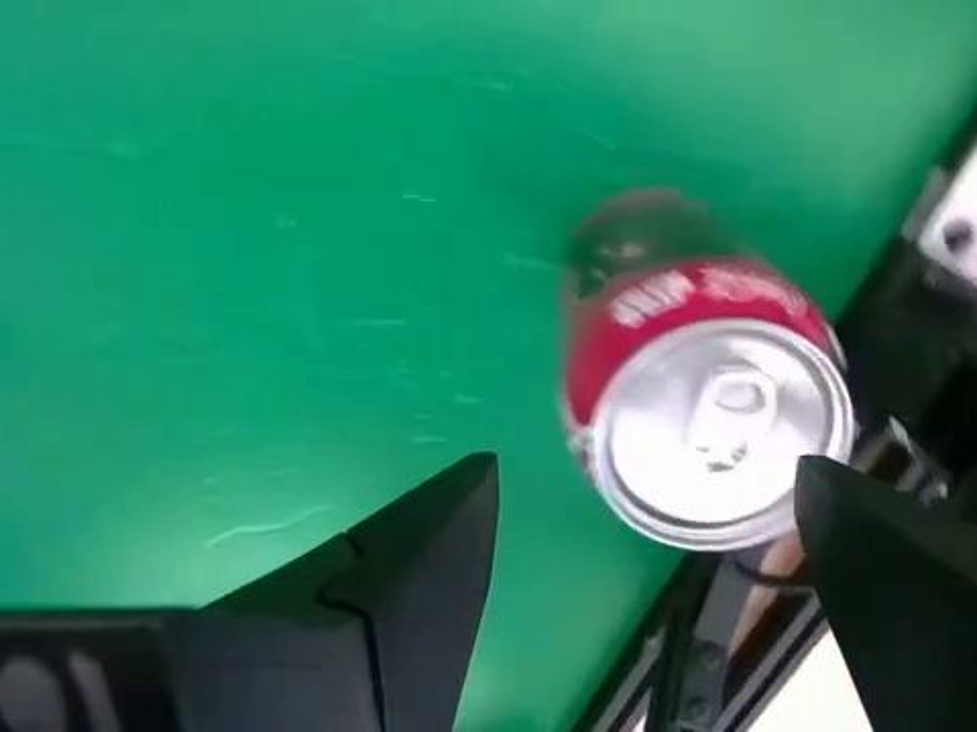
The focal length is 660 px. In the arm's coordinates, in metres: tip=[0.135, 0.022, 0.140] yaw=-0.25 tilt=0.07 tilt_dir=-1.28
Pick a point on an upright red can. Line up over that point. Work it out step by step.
Upright red can: pixel (715, 430)
Going straight down, the gripper lands at: (643, 441)
Error right in the image ≈ 0.013 m
Error up in the image ≈ 0.002 m
Image right, in the arm's axes = (cos(yaw), sin(yaw)) = (cos(-0.25), sin(-0.25)) = (0.969, -0.247)
Image up, in the arm's axes = (-sin(yaw), cos(yaw)) = (0.247, 0.969)
Move = error right × image right + error up × image up = 0.013 × (0.969, -0.247) + 0.002 × (0.247, 0.969) = (0.013, -0.001) m
Target = tip + move = (0.135, 0.022) + (0.013, -0.001) = (0.148, 0.021) m
Length of the move = √(0.013² + (-0.001)²) = 0.013 m
Already lined up (within 0.02 m)? 0.013 < 0.02, so yes
